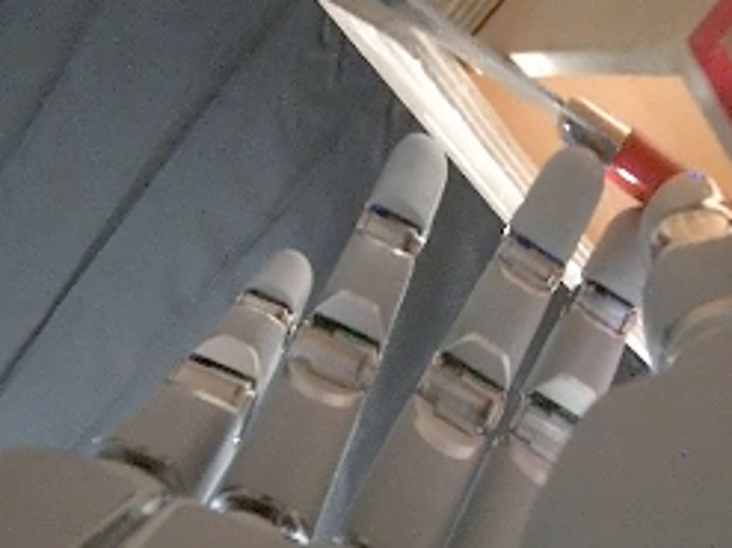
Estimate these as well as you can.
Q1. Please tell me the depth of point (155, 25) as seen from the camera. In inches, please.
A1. Depth: 21.5 in.

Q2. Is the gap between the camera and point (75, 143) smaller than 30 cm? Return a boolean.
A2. False

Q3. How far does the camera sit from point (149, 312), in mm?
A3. Somewhere near 660 mm.

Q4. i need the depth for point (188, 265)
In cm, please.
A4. 65.0 cm, roughly.

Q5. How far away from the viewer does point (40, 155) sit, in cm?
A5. Point (40, 155) sits about 56.1 cm away.

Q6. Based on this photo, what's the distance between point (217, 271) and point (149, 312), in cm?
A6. It comes to 7.4 cm.

